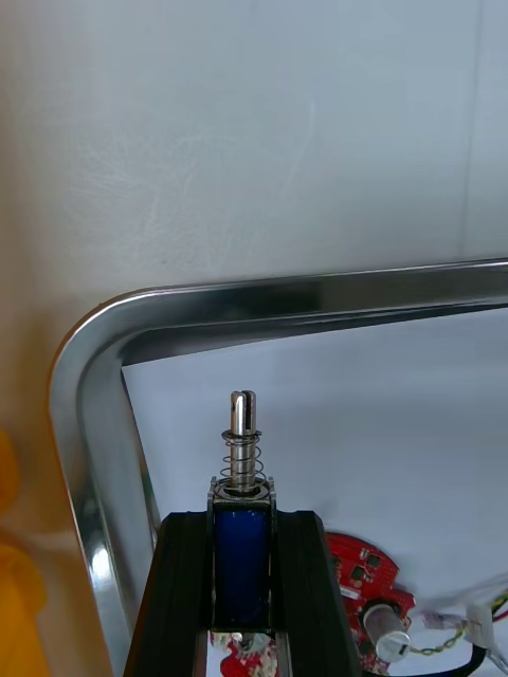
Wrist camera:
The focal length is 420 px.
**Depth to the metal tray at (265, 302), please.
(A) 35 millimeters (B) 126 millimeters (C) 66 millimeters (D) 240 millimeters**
(B) 126 millimeters

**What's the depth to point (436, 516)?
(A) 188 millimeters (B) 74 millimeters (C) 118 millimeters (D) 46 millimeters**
(A) 188 millimeters

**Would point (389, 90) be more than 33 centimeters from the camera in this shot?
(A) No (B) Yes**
(A) No

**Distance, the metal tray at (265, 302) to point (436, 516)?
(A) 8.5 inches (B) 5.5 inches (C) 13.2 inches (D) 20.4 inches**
(B) 5.5 inches

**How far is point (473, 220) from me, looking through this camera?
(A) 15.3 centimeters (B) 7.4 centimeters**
(A) 15.3 centimeters

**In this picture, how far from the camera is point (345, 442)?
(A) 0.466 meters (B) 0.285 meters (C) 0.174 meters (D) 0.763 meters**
(C) 0.174 meters

